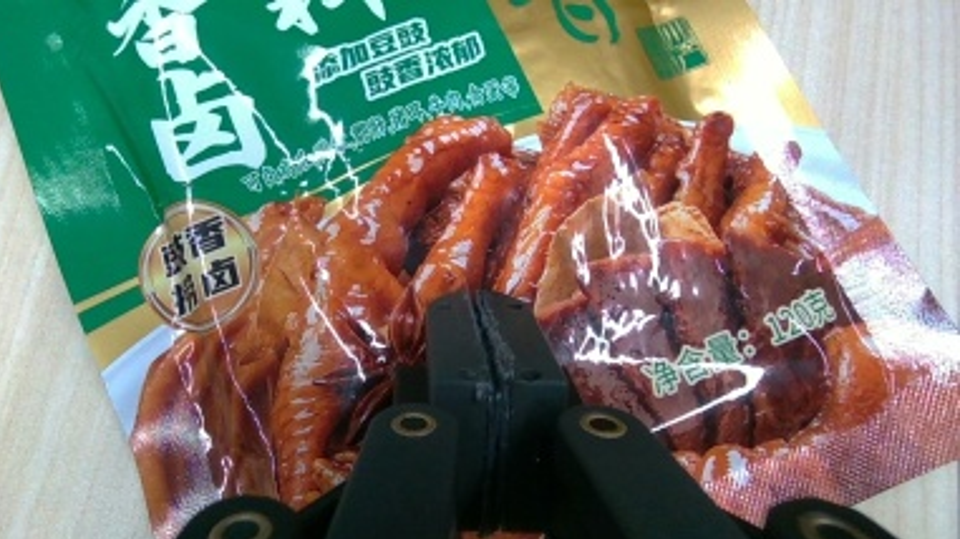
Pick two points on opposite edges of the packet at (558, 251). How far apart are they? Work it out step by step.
True size ≈ 16.9 cm
Edge pixels: (64, 274), (887, 236)
Size in the image = √((887 - 64)² + (274 - 236)²) = 824 px
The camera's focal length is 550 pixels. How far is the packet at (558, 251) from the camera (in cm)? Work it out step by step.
Distance = focal length · true size / size in the image = 550 · 16.9 / 824 = 11.3 cm
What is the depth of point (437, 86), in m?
0.11
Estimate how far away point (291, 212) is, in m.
0.11
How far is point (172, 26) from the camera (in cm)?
11.6
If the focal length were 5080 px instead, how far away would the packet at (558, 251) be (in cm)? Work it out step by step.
Distance = focal length · true size / size in the image = 5080 · 16.9 / 824 = 104.2 cm
